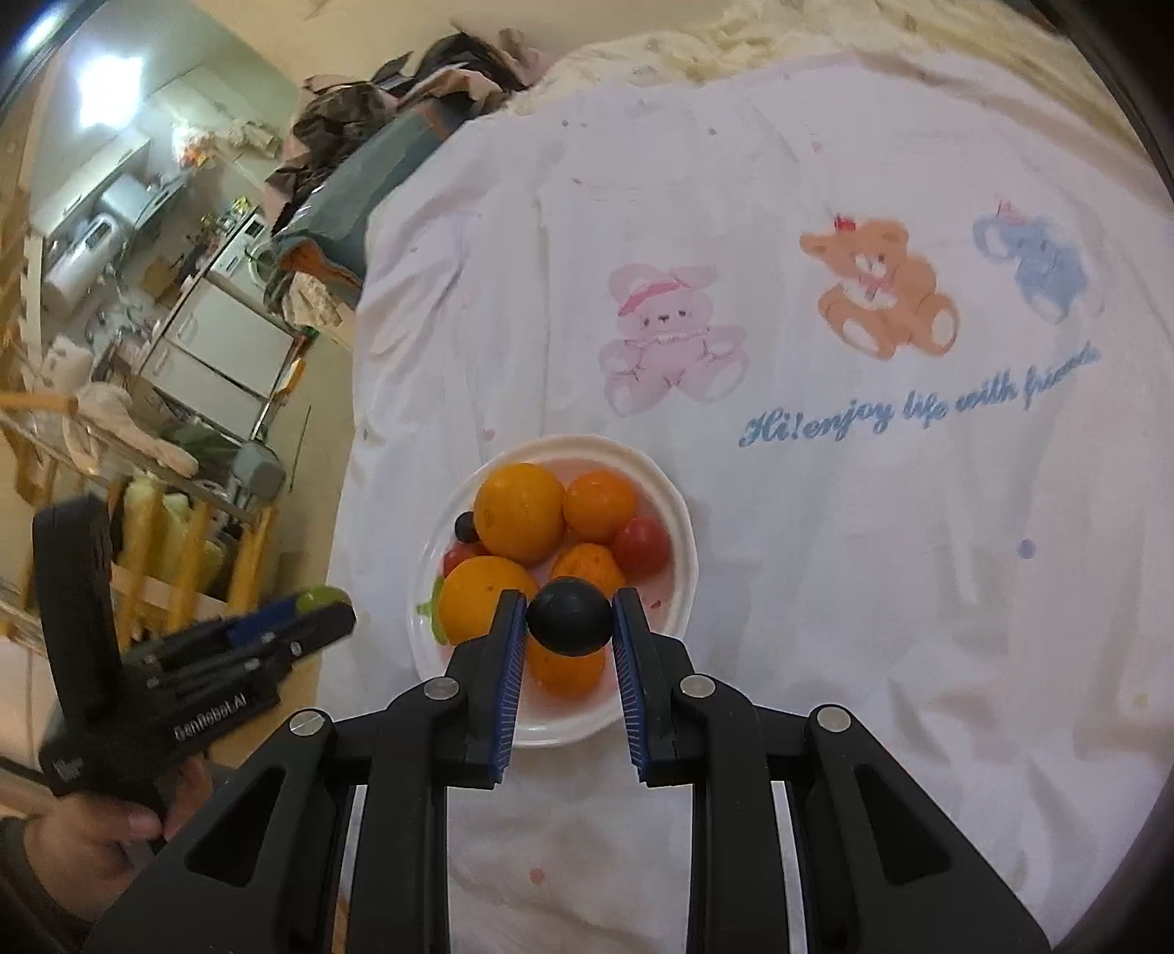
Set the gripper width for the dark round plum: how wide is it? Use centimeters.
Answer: 2.3 cm.
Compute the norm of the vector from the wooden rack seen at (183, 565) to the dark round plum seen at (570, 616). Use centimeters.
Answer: 172.2 cm.
